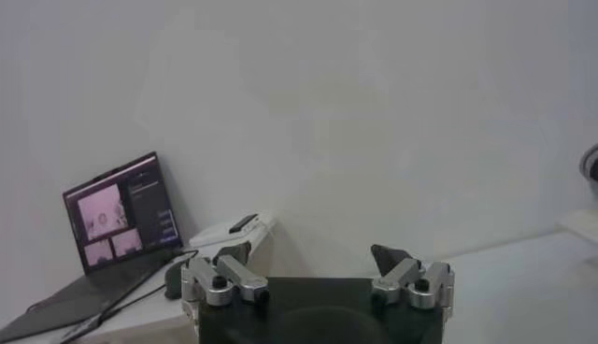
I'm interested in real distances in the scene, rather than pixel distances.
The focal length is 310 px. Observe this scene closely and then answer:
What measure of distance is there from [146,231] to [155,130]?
26.7 centimetres

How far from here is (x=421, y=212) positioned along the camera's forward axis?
649 mm

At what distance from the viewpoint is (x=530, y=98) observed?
0.558m

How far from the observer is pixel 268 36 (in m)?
0.654

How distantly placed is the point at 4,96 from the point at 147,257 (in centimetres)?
64.2

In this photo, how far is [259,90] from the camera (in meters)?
0.685

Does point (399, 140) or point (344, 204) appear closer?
point (399, 140)

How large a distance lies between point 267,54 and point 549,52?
1.730 ft

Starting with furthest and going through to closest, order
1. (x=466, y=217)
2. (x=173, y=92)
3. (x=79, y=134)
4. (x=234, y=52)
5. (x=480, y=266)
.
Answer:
1. (x=79, y=134)
2. (x=173, y=92)
3. (x=234, y=52)
4. (x=466, y=217)
5. (x=480, y=266)

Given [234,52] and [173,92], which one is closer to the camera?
[234,52]

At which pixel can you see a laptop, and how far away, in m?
(120, 217), 0.834 m

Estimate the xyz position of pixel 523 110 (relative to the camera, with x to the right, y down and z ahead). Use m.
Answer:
(0.414, -0.116, 0.564)

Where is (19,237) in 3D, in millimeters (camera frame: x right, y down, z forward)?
(-927, 212, 1003)

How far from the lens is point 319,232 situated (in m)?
0.718

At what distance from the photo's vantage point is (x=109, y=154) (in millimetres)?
829

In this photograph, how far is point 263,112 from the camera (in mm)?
694

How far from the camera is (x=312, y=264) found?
2.423 ft

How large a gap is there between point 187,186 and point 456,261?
647 mm
